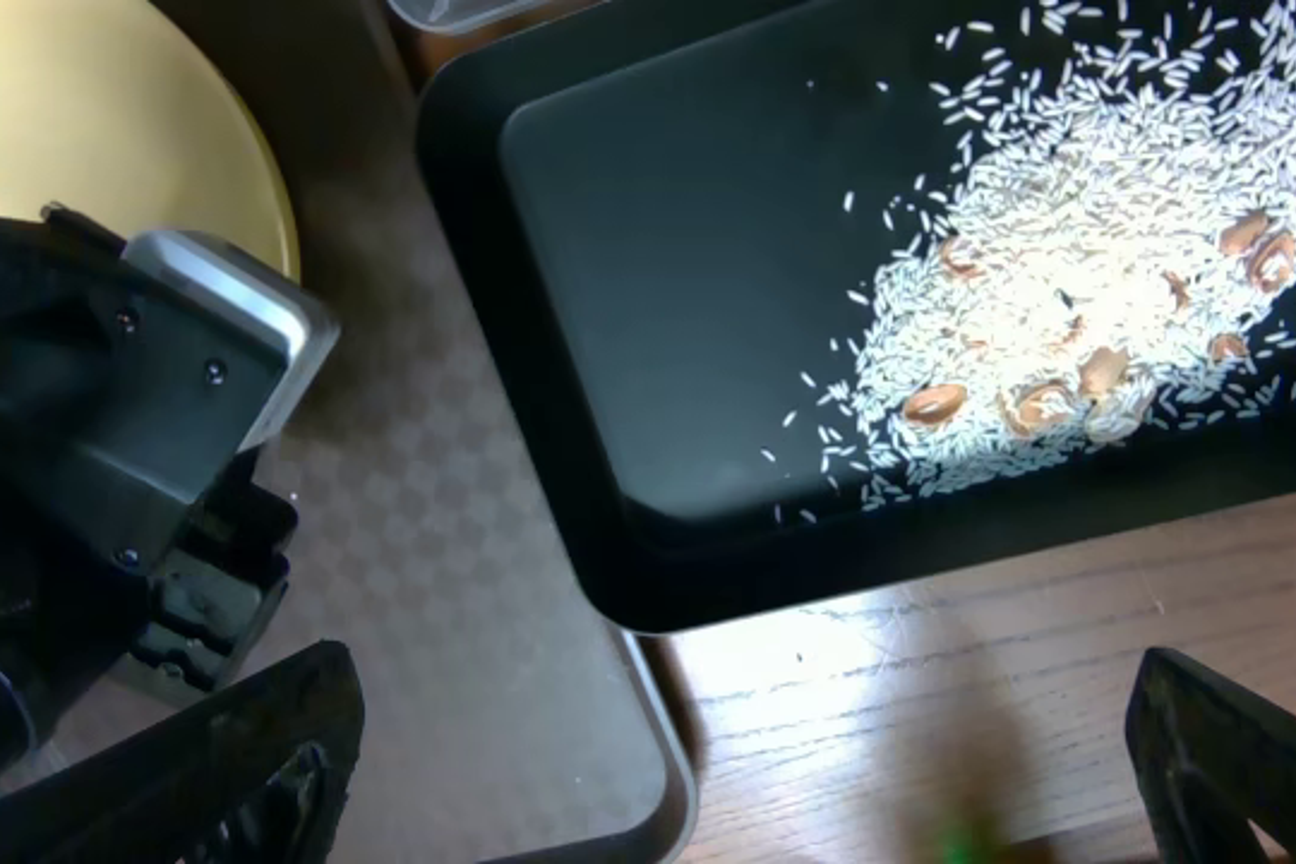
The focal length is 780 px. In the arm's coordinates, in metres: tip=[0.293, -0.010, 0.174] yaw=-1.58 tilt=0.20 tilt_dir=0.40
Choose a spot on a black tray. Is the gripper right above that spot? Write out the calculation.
Black tray: at (642, 164)
Going straight down, the gripper lands at: (779, 400)
Gap right in the picture ≈ -0.047 m
Gap up in the picture ≈ 0.079 m
Picture right, in the arm's axes = (cos(yaw), sin(yaw)) = (cos(-1.58), sin(-1.58)) = (-0.009, -1.000)
Picture up, in the arm's axes = (-sin(yaw), cos(yaw)) = (1.000, -0.009)
Move = gap right × picture right + gap up × picture up = -0.047 × (-0.009, -1.000) + 0.079 × (1.000, -0.009) = (0.079, 0.046) m
New position = tip + move = (0.293, -0.010) + (0.079, 0.046) = (0.372, 0.036) m
Length of the move = √(0.079² + 0.046²) = 0.091 m
Lined up (within 0.02 m)? 0.091 ≥ 0.02, so no
